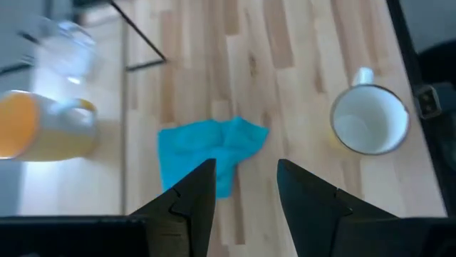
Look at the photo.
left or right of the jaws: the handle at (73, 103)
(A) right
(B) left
(B)
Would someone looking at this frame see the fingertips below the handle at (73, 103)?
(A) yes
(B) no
(A)
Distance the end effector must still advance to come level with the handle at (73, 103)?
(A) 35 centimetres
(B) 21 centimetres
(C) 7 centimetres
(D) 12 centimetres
(B)
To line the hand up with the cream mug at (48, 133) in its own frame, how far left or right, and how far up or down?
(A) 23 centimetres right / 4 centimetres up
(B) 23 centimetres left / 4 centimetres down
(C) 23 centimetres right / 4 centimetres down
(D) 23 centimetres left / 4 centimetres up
(B)
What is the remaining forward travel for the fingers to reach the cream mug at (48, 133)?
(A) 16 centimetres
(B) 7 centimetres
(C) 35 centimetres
(A)
